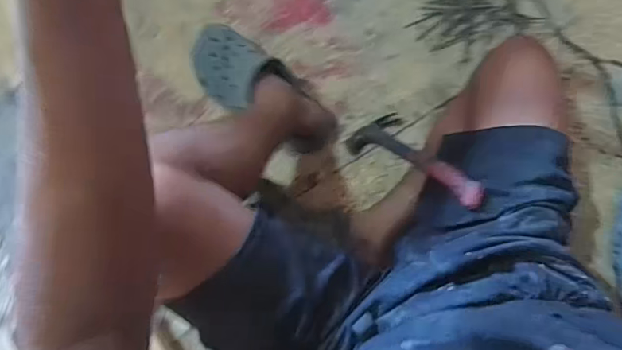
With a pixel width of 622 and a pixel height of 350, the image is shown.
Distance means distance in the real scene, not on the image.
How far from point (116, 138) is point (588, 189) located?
2.694 ft

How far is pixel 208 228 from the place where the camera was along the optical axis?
17.72 inches

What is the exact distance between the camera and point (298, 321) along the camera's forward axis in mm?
485

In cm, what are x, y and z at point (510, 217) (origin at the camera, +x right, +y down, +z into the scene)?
(25.0, 5.3, 59.7)

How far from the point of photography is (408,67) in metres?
0.866

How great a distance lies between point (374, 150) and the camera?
0.843 metres

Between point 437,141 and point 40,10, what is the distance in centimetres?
61.7

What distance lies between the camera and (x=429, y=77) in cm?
85.9

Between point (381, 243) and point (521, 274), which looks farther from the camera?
point (381, 243)

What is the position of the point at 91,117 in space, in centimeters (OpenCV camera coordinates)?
(-12.2, -3.2, 26.4)

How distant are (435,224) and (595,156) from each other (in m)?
0.377

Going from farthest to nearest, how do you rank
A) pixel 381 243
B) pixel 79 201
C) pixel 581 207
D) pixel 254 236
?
pixel 581 207 > pixel 381 243 > pixel 254 236 > pixel 79 201

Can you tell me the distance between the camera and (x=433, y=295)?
0.499m

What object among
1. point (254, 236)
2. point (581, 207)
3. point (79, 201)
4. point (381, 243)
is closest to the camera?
point (79, 201)

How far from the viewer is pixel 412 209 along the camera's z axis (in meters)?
0.743

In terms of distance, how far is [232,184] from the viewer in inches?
23.08

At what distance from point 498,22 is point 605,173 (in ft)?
1.059

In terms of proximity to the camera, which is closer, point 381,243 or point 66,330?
point 66,330

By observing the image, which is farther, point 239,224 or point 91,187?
point 239,224

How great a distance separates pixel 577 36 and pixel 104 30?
89.7 centimetres

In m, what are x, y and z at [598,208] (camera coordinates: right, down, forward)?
(0.496, 0.057, 0.820)

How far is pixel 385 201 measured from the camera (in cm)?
78.1

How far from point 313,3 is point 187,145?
507mm
